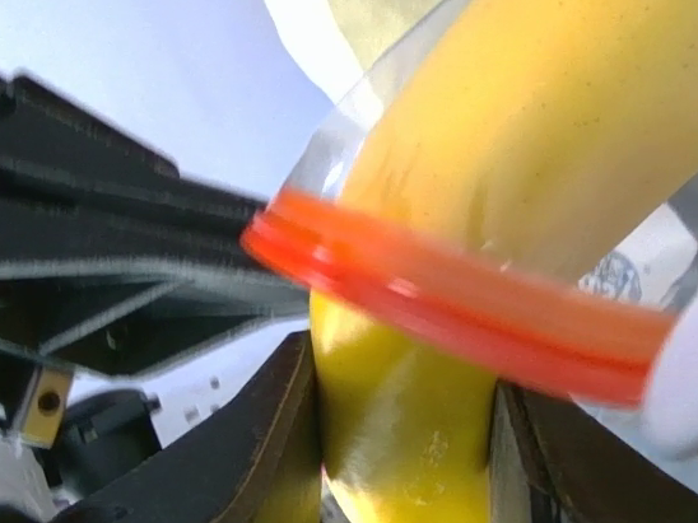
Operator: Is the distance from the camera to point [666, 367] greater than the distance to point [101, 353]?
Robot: nope
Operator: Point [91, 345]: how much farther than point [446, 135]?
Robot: Point [91, 345] is 8.6 cm farther back.
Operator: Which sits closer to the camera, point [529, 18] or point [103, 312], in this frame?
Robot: It looks like point [529, 18] is nearer.
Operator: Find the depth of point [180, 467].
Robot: It's about 8.7 cm away.
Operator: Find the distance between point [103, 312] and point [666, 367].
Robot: It comes to 11.7 cm.
